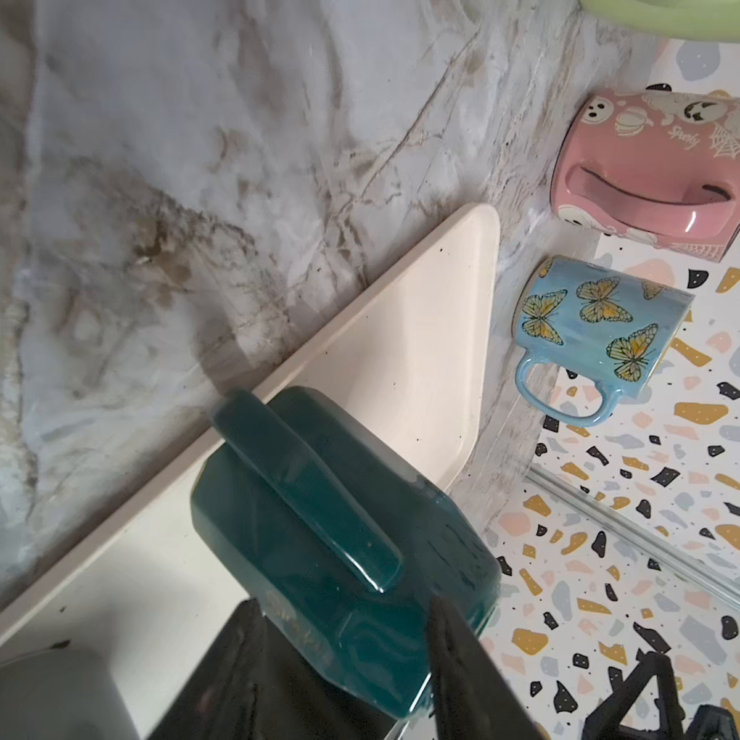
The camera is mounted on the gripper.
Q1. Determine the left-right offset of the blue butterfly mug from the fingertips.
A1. 205 millimeters to the right

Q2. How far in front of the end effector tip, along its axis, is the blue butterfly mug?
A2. 260 millimeters

